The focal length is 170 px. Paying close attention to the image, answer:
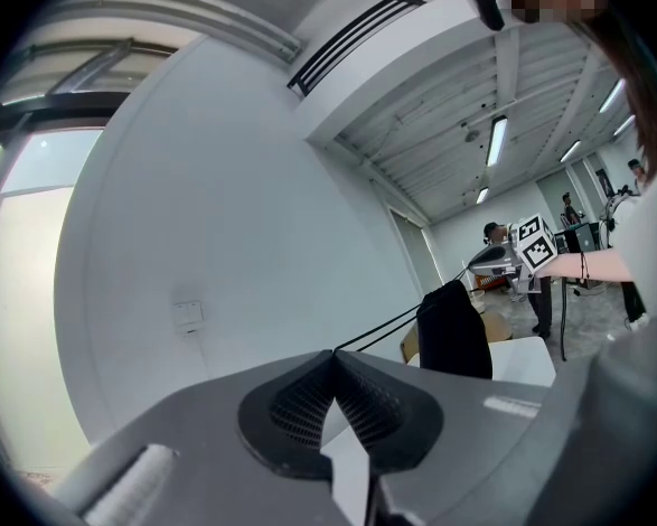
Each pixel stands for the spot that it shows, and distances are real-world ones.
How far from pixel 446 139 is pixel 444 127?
0.299 m

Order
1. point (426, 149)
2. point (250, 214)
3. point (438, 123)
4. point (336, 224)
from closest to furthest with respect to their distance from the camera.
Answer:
point (250, 214)
point (336, 224)
point (438, 123)
point (426, 149)

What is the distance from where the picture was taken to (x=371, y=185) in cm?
205.8

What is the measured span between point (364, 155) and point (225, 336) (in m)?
2.300

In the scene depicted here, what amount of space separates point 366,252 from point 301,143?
0.989m

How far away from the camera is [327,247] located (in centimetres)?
89.5

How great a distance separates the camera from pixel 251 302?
0.510 metres

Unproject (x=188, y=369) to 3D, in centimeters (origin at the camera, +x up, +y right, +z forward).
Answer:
(-27.6, -36.2, 31.2)

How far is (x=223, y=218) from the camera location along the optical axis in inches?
21.02

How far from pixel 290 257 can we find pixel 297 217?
0.776ft

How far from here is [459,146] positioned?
1930mm

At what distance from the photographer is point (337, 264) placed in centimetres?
90.8

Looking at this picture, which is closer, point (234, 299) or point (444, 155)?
point (234, 299)

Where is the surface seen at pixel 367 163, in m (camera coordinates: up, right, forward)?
(1.124, 0.441, 1.713)

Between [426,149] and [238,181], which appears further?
[426,149]

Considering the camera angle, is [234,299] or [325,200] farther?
[325,200]

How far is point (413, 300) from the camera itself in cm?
164.8

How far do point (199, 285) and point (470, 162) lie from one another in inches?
168.59

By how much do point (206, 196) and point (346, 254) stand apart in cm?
76.8

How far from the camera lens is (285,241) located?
70.8cm

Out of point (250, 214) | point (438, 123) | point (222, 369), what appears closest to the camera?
point (222, 369)

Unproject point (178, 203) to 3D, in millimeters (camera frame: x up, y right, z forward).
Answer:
(200, -495, 428)

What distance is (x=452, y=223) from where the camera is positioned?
15.786 feet
